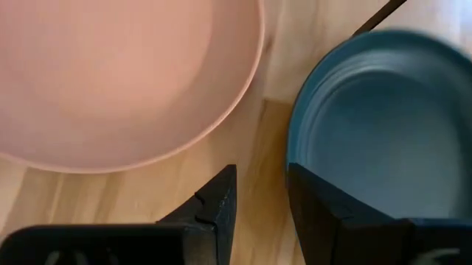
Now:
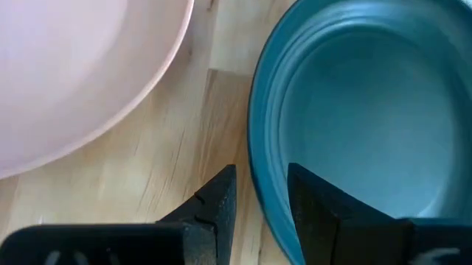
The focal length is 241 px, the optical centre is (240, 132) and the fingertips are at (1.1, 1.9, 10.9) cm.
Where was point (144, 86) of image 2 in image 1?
[220, 116]
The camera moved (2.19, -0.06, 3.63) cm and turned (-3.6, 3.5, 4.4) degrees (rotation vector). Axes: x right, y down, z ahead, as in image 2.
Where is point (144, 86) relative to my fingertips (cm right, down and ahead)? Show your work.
Same point in image 1: (220, 116)
Lens distortion: small
Without the rotation = (220, 116) rotated by (3.6, -3.5, -4.4) degrees = (203, 103)
Disparity in x = 203 - 144 = 59 px
Pixels from centre = 203 - 240 = -37 px
Depth = (focal length * move right - pixels from centre * move ahead) / disparity = (241 * 2.19 - (-37) * 3.63) / 59 = (527.79 - (-134.31)) / 59 = 662.1 / 59 = 11.2 cm
Right of the camera = (x - centre x) * depth / focal length = (144 - 240) * 11.2 / 241 = -4.5 cm
Down from the camera = (y - centre y) * depth / focal length = (86 - 132) * 11.2 / 241 = -2.1 cm
From the fingertips = (right, down, depth) - fingertips = (-4.5, -2.1, 11.2) - (1.1, 1.9, 10.9) = (-5.6, -4.0, 0.3) cm
Between the fingers? no
